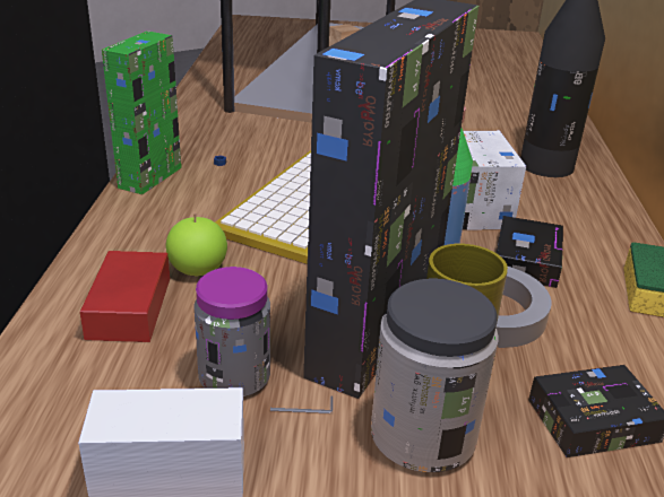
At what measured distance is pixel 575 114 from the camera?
3.285ft

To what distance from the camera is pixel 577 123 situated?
1011mm

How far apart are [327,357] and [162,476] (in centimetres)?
17.5

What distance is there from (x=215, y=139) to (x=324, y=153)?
1.935 feet

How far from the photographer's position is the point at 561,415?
60.7cm

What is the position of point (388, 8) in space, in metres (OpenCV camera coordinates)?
(0.116, -0.495, 1.562)

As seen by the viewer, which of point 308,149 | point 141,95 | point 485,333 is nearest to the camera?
point 485,333

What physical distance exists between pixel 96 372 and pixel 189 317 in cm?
10.9

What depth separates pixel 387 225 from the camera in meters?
0.590

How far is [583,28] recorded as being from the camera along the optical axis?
3.111 feet

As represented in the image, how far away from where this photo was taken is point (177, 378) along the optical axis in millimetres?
663

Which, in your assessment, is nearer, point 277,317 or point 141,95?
point 277,317

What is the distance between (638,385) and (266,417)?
315mm

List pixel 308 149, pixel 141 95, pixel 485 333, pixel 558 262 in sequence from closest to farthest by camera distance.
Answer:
pixel 485 333 → pixel 558 262 → pixel 141 95 → pixel 308 149

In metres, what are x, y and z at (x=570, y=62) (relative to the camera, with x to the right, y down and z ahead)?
(0.303, -0.236, 0.965)

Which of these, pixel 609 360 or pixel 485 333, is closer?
pixel 485 333

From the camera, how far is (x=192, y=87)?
129.2cm

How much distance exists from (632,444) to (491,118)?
717 mm

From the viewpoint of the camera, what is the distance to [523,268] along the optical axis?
0.811 m

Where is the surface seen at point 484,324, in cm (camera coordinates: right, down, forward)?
(10.8, 5.4, 53.3)

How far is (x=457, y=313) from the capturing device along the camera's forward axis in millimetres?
543

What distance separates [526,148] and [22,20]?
3.158 feet
